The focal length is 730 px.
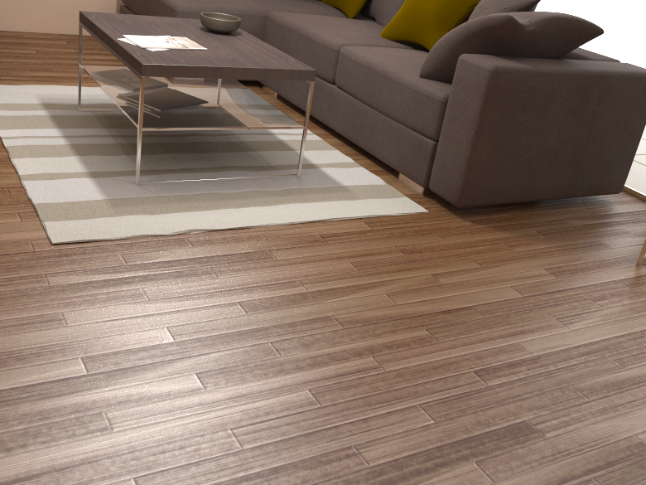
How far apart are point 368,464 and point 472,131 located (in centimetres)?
195

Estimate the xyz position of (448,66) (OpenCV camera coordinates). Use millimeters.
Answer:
(635, -889, 3703)

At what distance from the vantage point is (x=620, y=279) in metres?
3.25

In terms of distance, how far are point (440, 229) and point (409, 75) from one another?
910 millimetres

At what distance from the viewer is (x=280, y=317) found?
2.52 metres

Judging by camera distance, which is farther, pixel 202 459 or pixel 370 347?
pixel 370 347

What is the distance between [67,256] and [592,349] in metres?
1.93

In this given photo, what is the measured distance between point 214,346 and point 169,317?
0.21 metres

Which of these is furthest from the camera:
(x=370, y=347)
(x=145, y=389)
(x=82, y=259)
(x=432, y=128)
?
(x=432, y=128)

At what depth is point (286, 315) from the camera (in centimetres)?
254

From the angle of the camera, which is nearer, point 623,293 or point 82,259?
point 82,259

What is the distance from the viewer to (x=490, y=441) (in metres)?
2.09

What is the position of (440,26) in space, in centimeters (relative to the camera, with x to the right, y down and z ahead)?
(70, -129, 440)

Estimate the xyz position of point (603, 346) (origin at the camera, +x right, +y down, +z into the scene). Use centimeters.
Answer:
(103, 38, 269)

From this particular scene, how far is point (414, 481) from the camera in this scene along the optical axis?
190 cm

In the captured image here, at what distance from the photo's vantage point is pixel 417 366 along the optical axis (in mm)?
2377

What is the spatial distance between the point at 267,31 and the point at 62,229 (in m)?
2.71

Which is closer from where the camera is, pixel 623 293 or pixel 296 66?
pixel 623 293

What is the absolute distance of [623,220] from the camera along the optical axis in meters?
3.97

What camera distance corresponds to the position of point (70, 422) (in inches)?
74.7

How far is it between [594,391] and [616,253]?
1.32 meters

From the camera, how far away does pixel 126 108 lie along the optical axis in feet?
11.4

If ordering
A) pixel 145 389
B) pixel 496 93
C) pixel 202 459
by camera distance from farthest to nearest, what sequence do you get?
pixel 496 93 → pixel 145 389 → pixel 202 459
